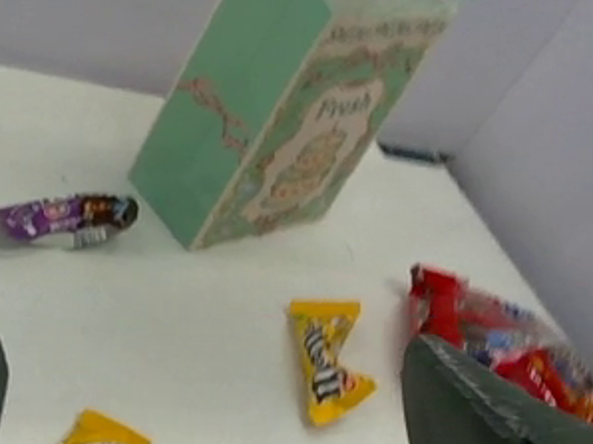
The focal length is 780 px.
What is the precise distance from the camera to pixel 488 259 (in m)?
1.01

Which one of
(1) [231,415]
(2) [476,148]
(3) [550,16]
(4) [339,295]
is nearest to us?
(1) [231,415]

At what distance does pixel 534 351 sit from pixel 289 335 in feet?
0.76

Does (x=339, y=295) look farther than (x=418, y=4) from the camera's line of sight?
Yes

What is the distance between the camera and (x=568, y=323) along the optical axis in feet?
3.38

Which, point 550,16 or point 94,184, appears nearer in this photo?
point 94,184

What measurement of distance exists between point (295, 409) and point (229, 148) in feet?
0.75

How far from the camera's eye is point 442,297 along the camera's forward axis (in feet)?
2.62

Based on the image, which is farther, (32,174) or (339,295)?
(339,295)

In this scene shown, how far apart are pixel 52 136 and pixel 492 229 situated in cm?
65.5

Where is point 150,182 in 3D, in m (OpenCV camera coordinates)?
(-0.141, -0.038, 0.746)

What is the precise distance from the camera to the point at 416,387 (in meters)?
0.14

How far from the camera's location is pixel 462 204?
108.4 cm

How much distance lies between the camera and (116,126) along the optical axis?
0.82m

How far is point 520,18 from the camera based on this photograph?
3.463 feet

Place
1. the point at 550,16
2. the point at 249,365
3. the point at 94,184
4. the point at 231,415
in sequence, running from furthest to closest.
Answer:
the point at 550,16, the point at 94,184, the point at 249,365, the point at 231,415

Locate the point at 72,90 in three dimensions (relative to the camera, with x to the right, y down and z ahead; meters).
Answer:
(-0.242, -0.142, 0.835)

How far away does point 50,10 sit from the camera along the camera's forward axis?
2.608ft

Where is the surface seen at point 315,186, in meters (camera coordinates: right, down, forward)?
(0.018, -0.036, 0.805)

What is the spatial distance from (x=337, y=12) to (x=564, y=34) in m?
0.60

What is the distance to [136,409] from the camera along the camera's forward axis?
0.57 metres

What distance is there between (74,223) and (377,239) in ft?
1.26

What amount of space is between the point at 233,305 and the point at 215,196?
0.10m
